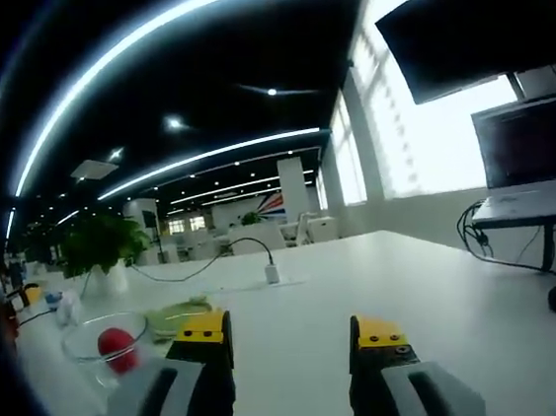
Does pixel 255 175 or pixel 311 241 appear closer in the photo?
pixel 311 241

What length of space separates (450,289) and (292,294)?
324 millimetres

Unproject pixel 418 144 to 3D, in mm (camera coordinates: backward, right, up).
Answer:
(-1214, 996, 481)

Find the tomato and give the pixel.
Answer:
[116, 344]

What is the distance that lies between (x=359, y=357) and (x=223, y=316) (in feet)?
0.228

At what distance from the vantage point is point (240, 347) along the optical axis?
0.247 metres

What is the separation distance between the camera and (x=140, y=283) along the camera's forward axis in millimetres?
734

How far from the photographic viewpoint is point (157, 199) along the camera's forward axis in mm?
5067

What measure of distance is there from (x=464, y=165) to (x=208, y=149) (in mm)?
4421

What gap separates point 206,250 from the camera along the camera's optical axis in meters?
4.588

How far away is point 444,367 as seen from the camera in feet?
0.342

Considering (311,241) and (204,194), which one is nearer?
(311,241)

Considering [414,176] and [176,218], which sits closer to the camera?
[414,176]

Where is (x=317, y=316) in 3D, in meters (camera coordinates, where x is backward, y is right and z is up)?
(-0.305, 0.062, -0.179)

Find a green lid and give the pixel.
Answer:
[180,319]

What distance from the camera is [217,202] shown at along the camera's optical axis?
509.1cm

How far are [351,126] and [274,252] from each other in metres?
2.436

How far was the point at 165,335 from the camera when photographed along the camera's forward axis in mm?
285

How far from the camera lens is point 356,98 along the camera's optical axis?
2287 mm
